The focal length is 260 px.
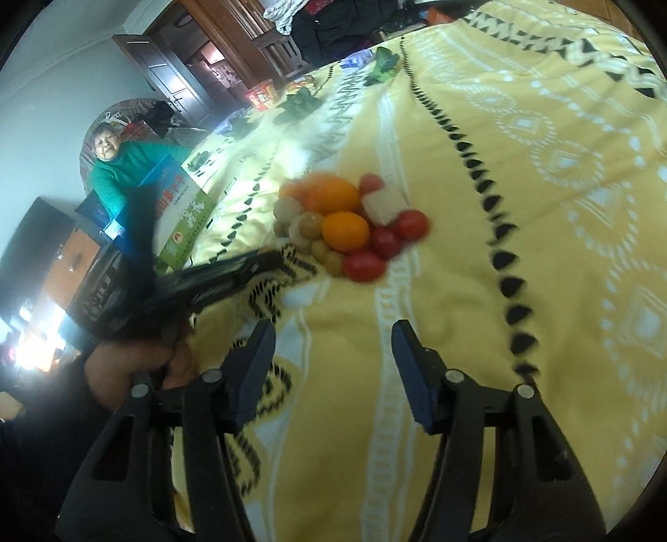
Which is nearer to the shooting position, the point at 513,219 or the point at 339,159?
the point at 513,219

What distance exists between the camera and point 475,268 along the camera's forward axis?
0.149 meters

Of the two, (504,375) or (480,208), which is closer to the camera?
(504,375)

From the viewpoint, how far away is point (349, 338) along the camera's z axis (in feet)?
0.580

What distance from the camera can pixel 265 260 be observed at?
0.781 feet

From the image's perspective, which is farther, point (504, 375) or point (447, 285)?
point (447, 285)

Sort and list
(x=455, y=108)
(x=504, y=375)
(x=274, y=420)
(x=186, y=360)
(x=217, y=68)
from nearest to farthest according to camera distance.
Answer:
(x=504, y=375) < (x=274, y=420) < (x=186, y=360) < (x=455, y=108) < (x=217, y=68)

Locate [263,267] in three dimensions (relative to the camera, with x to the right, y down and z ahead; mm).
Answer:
(-62, 2, 236)

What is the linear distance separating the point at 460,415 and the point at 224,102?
10.929 ft

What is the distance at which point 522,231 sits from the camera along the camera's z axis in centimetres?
13.5

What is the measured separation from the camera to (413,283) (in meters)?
0.177

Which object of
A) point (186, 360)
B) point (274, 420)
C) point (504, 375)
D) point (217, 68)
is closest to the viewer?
point (504, 375)

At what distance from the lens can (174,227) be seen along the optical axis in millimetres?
389

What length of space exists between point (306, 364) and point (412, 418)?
0.087m

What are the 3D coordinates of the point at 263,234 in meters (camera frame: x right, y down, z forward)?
(-0.086, -0.039, 0.326)

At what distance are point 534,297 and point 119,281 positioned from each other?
268 mm

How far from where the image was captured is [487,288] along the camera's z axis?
0.456 ft

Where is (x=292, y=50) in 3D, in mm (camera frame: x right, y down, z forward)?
(-270, -1591, 1391)

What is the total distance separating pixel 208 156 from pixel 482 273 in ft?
3.209

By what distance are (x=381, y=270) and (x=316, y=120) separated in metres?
0.456

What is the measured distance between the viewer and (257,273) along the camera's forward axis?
231mm

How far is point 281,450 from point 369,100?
1.842 feet

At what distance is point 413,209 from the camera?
216mm
